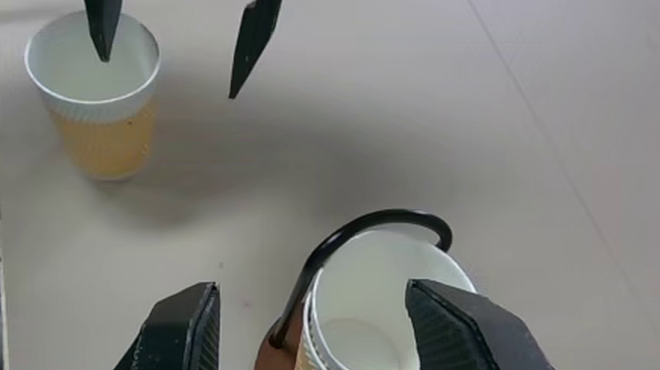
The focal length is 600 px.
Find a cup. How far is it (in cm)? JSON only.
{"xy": [100, 105], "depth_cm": 31.5}
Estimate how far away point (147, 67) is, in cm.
33.8
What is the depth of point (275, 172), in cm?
40.3
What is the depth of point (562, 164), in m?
0.433
